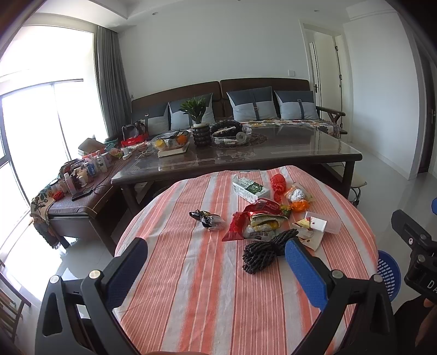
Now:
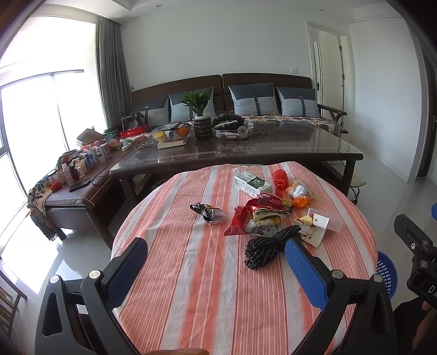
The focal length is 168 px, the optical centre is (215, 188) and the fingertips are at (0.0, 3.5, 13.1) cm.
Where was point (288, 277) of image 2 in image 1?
[287, 280]
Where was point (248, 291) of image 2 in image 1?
[247, 295]
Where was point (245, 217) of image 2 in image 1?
[244, 223]
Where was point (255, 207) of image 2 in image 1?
[252, 213]
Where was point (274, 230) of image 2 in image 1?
[272, 234]
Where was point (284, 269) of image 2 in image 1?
[283, 272]
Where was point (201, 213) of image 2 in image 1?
[200, 220]
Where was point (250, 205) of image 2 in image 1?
[248, 211]
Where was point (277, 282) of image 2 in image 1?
[275, 285]
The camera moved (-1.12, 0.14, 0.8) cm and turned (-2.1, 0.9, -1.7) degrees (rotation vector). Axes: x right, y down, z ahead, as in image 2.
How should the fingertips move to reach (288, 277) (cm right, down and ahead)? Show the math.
In image 1: (287, 280)
Lens distortion: too large to triangulate
Estimated depth ≈ 24.7 cm
Right of the camera ≈ 13.0 cm
Down from the camera ≈ 15.7 cm
Offset = (right, down, depth) - fingertips = (13.0, 15.7, 24.7) - (0.0, 3.5, 13.1) = (13.0, 12.2, 11.6) cm
Between the fingers? no
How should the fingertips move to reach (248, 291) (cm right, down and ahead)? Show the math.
In image 1: (247, 295)
Lens distortion: too large to triangulate
Estimated depth ≈ 23.8 cm
Right of the camera ≈ 5.6 cm
Down from the camera ≈ 17.2 cm
Offset = (right, down, depth) - fingertips = (5.6, 17.2, 23.8) - (0.0, 3.5, 13.1) = (5.6, 13.7, 10.7) cm
Between the fingers? no
